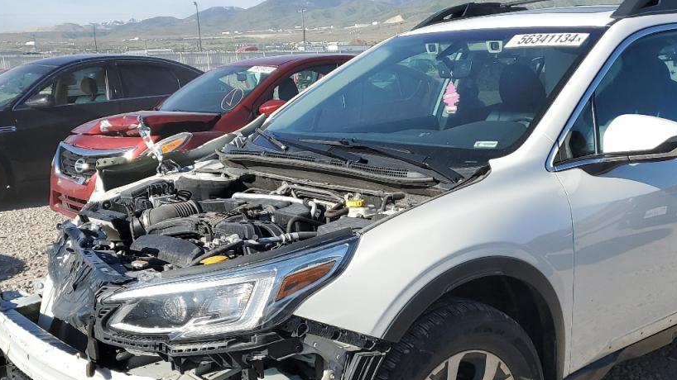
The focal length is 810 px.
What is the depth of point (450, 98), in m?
3.617
